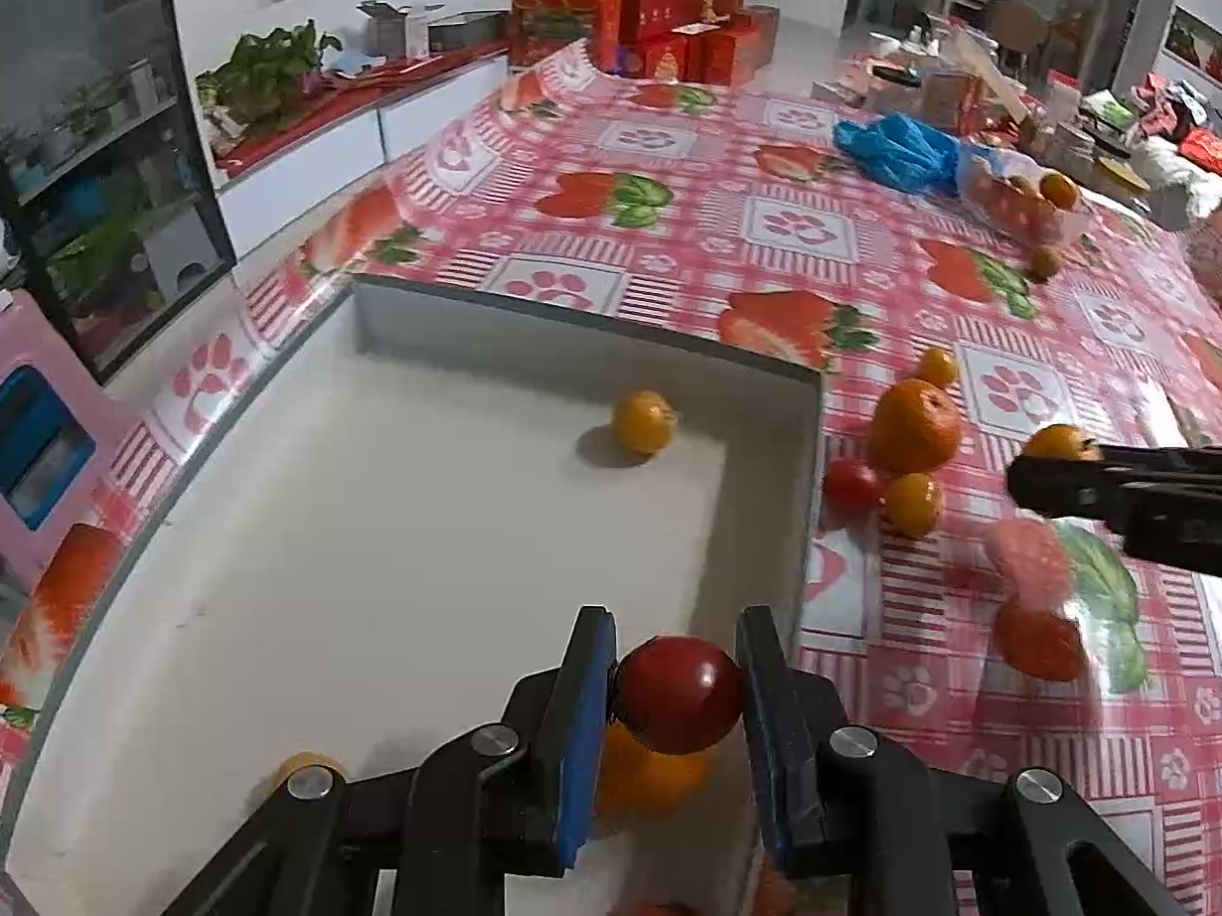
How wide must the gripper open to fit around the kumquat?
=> 2.4 cm
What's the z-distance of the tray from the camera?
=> 23.9 cm
